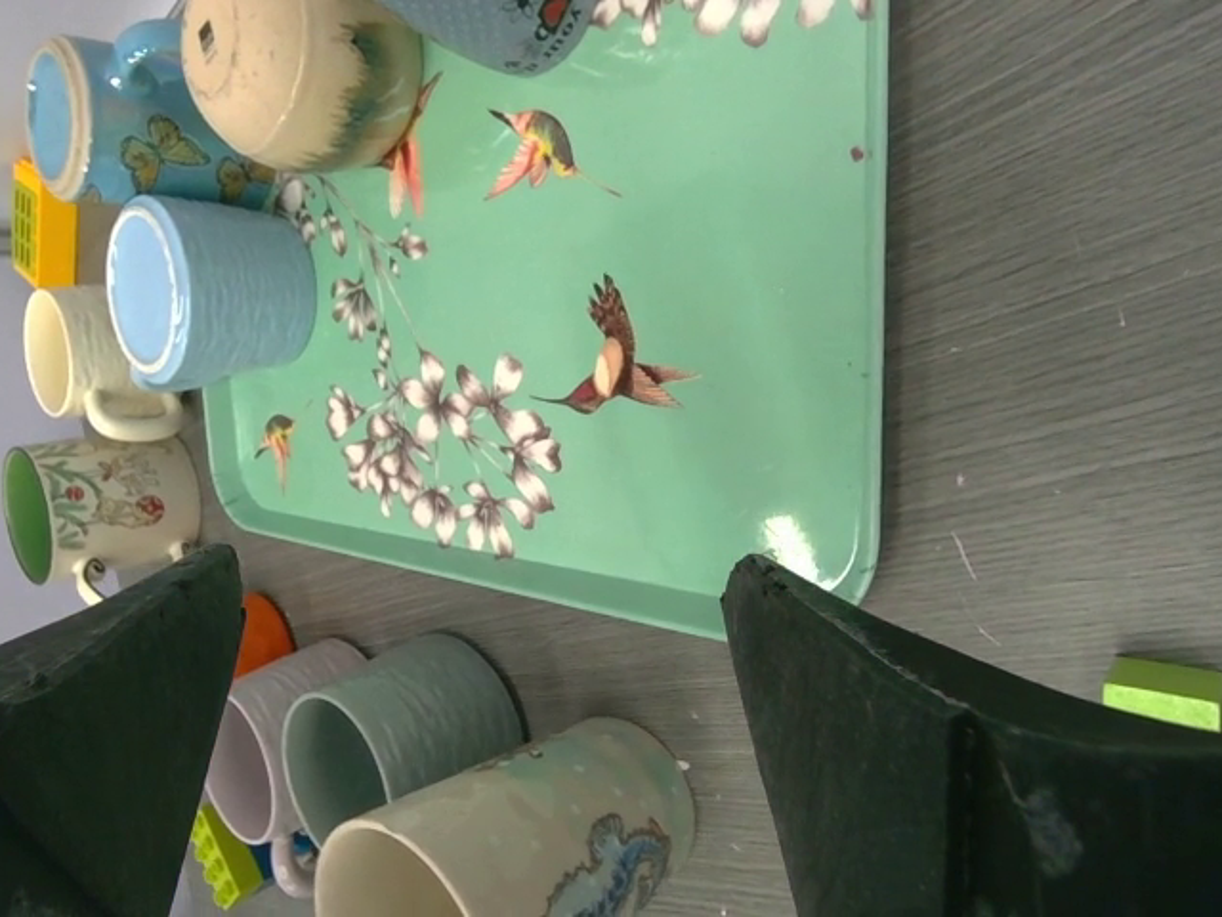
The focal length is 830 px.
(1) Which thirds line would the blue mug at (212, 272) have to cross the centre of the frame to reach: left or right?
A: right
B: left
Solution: A
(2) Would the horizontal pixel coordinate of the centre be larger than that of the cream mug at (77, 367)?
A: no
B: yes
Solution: B
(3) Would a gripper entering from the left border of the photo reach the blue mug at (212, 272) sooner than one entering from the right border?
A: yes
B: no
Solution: A
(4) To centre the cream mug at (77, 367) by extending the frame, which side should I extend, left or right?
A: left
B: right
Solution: A
